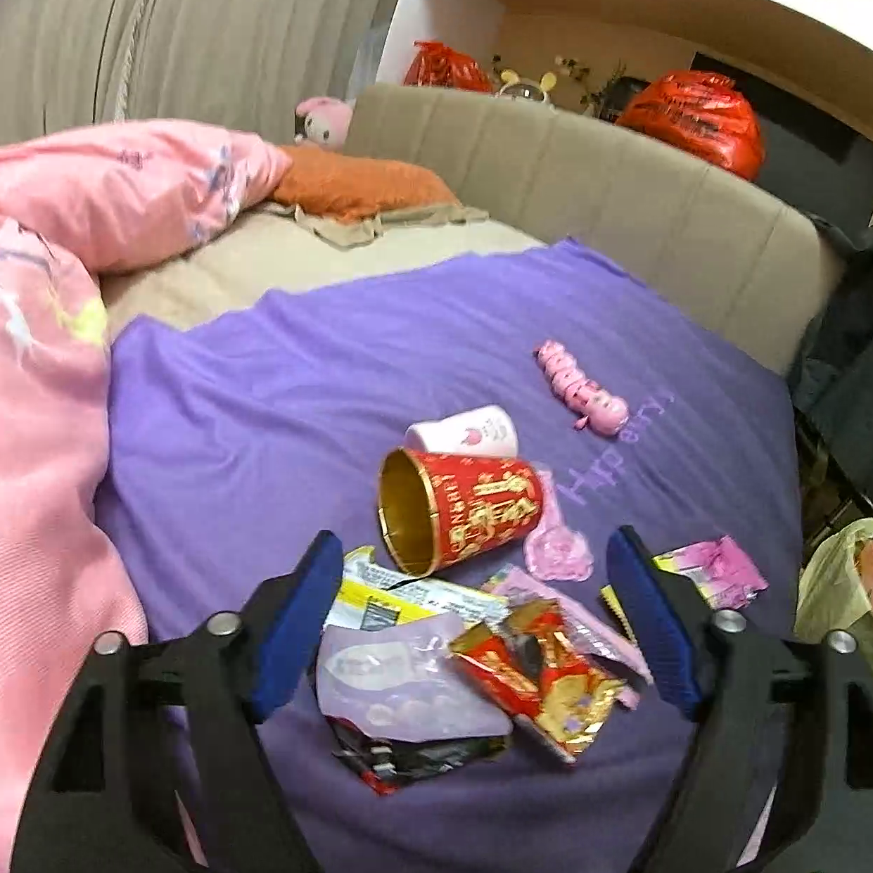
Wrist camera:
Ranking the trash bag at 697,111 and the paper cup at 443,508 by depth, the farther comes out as the trash bag.
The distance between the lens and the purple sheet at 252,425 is 283 mm.
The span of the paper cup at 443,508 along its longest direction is 97 mm.
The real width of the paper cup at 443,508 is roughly 59 mm.
